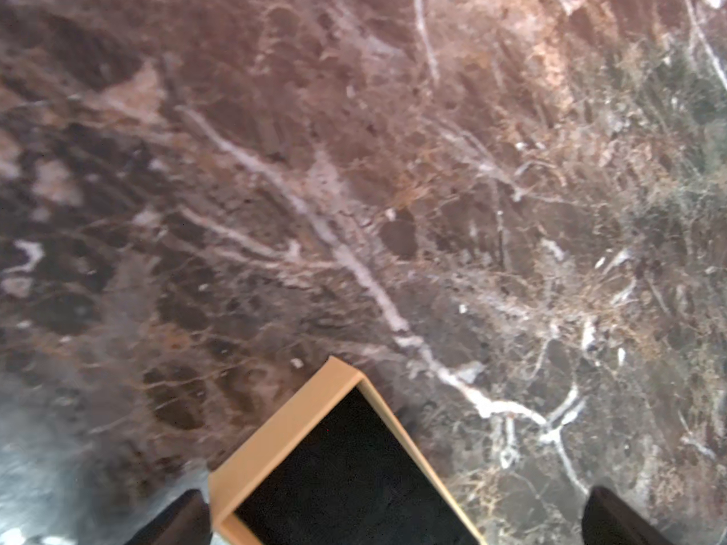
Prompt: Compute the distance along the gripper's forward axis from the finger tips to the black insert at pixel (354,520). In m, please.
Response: Approximately 0.009 m.

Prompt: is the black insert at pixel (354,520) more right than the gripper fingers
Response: No

